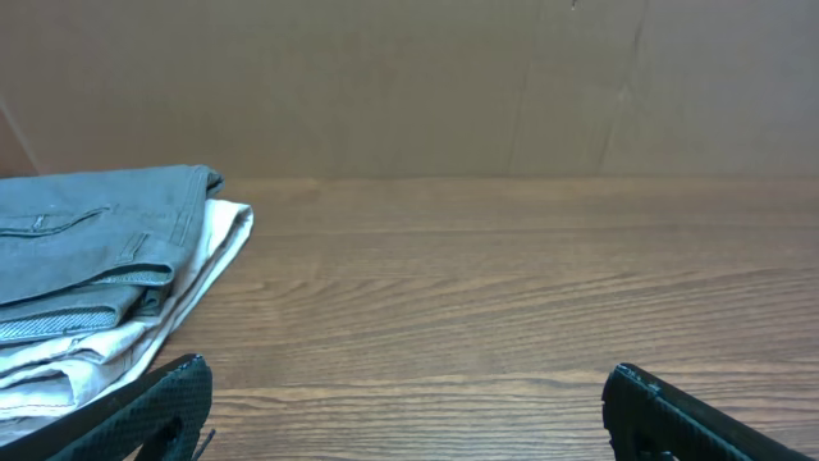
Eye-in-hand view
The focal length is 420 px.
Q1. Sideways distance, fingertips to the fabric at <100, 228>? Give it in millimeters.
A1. 241 millimeters to the left

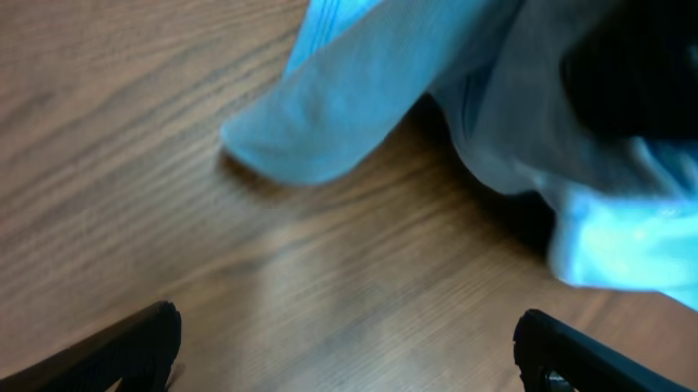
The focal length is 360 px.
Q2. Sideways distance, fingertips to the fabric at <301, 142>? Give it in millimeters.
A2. 25 millimeters to the left

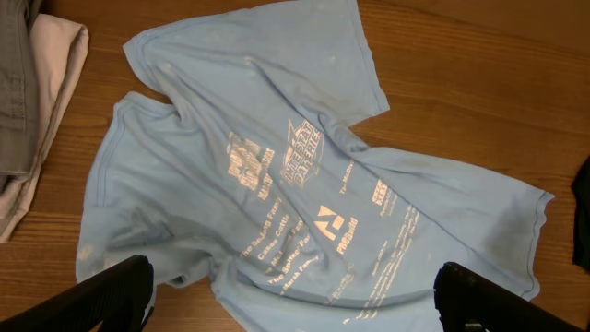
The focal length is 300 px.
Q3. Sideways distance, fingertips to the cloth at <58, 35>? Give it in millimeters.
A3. 270 millimeters to the left

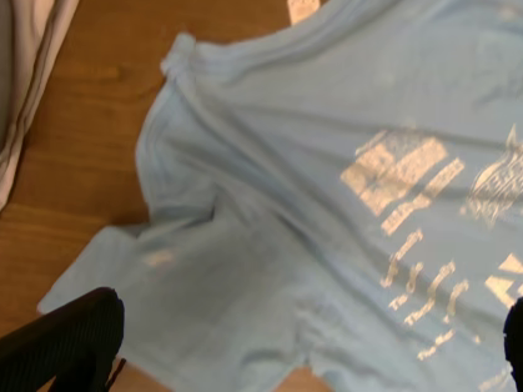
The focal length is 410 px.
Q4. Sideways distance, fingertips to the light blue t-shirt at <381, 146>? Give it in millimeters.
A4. 54 millimeters to the right

